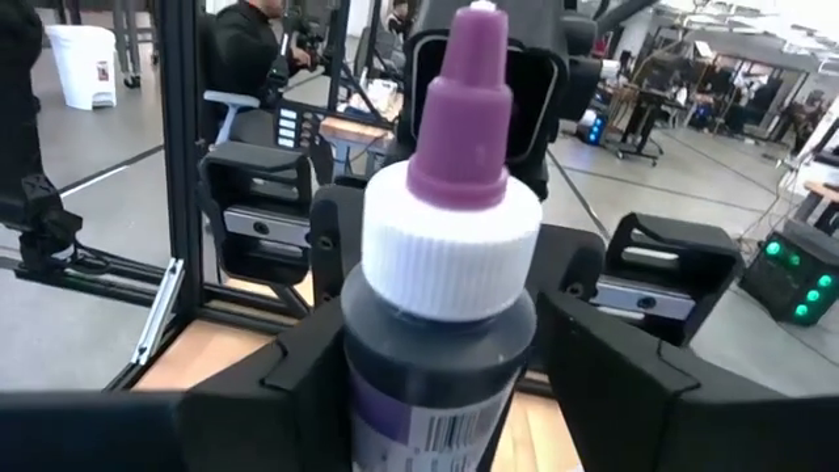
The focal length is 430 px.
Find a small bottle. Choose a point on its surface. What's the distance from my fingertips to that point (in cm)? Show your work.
Where the fingertips would meet: pixel (458, 305), depth ≈ 10.9 cm
Small bottle: pixel (435, 300), depth ≈ 6.6 cm
Ahead = object depth − fingertip depth = 6.6 − 10.9 = -4.3 cm
Right of the fingertips ≈ -0.8 cm
Down from the fingertips ≈ -0.8 cm
Straight-line distance = √(ahead² + right² + down²) = √((-4.3)² + (-0.8)² + (-0.8)²) = 4.4 cm
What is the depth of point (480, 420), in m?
0.076
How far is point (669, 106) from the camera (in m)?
5.989
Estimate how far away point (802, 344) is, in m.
2.718
